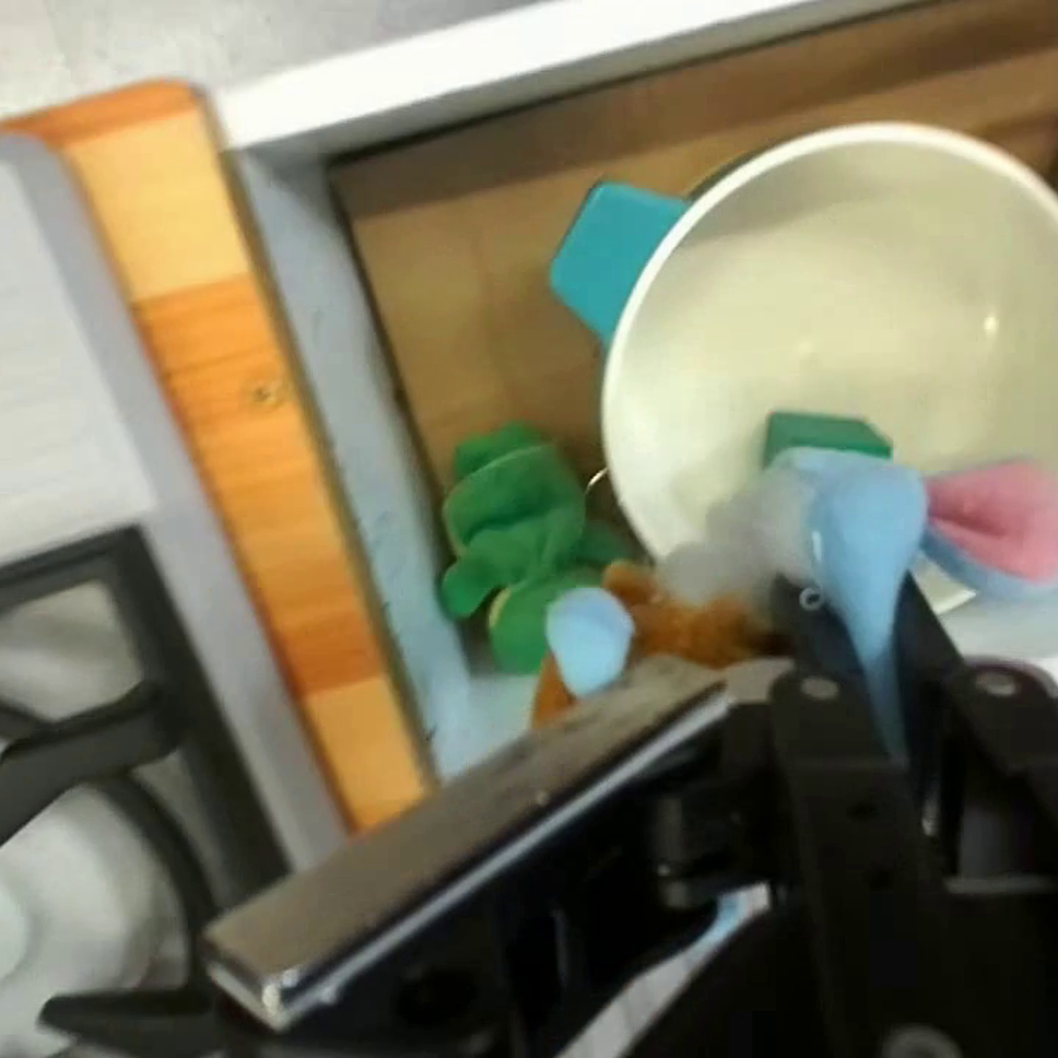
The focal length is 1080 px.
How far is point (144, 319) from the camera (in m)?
0.214
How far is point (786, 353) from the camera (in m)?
0.306
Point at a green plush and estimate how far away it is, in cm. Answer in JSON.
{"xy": [535, 548], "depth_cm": 30.5}
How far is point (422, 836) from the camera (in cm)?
10.3
